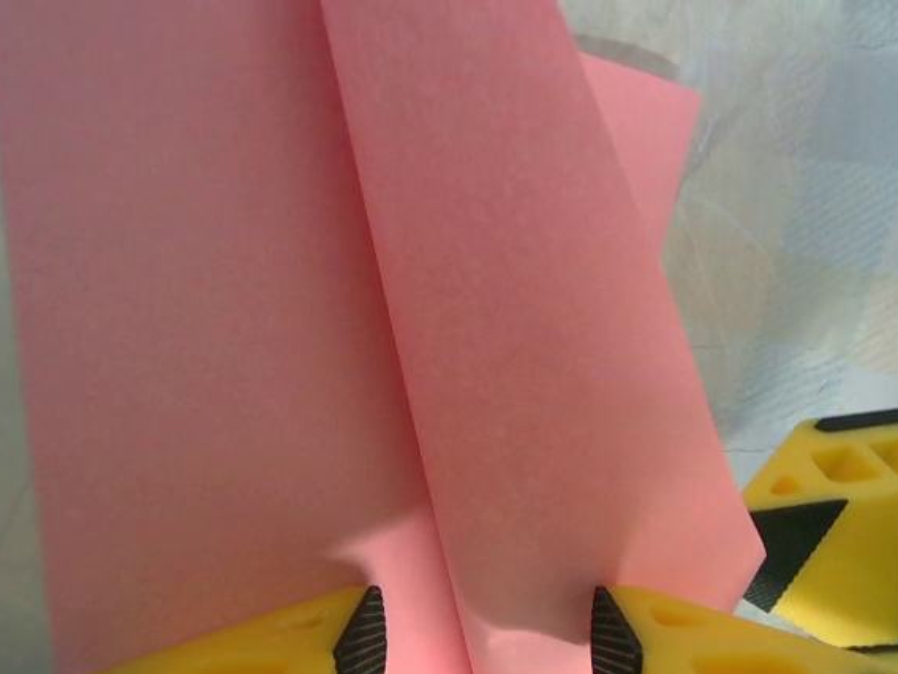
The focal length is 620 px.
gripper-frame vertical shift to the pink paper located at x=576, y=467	2 centimeters up
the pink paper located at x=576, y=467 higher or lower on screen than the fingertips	higher
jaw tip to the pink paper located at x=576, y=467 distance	3 centimeters
